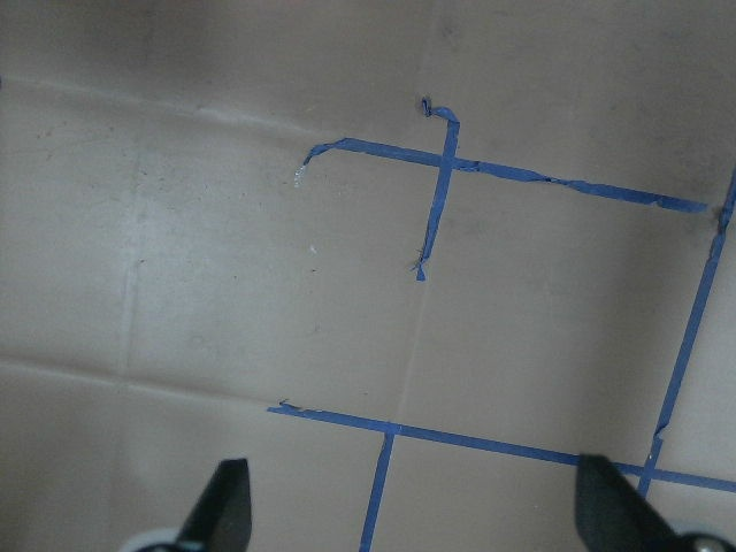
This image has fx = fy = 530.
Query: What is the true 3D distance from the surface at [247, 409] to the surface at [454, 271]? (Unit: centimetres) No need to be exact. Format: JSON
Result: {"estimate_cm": 22}
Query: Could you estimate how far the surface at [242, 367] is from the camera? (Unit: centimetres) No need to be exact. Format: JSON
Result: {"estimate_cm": 48}
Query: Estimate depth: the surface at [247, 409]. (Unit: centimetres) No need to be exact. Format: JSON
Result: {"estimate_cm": 48}
